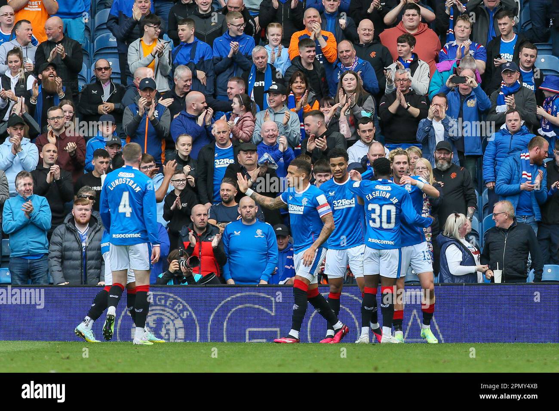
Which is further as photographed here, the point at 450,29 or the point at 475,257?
the point at 450,29

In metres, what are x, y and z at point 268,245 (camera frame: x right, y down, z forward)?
(-0.15, 0.53, 11.58)

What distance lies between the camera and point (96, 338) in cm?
1155

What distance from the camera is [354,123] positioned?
45.7 ft

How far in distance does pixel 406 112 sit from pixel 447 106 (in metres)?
0.66

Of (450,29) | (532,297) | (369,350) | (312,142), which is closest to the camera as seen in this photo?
(369,350)

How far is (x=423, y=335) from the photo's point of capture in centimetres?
1059

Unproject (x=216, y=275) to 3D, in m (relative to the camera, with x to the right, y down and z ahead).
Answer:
(-0.84, 0.93, 11.59)

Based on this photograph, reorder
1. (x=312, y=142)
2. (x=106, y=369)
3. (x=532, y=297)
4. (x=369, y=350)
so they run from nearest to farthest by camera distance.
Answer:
(x=106, y=369) < (x=369, y=350) < (x=532, y=297) < (x=312, y=142)

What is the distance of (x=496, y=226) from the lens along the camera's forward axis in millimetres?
11820

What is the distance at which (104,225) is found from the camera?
998cm

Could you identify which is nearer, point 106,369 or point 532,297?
point 106,369

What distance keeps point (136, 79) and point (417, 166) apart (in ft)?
18.2

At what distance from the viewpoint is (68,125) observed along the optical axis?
13.9 meters

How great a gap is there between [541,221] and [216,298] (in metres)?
5.18

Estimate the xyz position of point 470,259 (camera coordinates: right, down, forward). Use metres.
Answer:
(2.54, 0.72, 11.57)

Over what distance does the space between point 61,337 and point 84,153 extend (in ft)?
11.2

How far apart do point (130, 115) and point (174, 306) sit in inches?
159

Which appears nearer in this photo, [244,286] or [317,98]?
[244,286]

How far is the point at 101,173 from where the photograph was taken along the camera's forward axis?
42.8 feet

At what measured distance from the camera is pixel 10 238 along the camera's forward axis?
12453 mm

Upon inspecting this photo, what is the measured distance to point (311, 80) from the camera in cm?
1462

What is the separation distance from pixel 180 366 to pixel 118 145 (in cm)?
640
